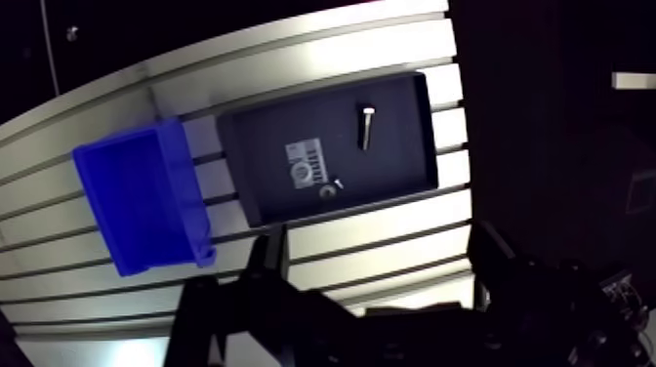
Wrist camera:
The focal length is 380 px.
Estimate the camera-relative 3D coordinates of the tiny screw. Units: cm. Axes: x forward, y left, z up.
(40.2, -2.5, 0.5)
Give me the signed offset of the white label from the camera along each of the axes x forward, y left, z up, in cm.
(39.4, 0.8, 3.2)
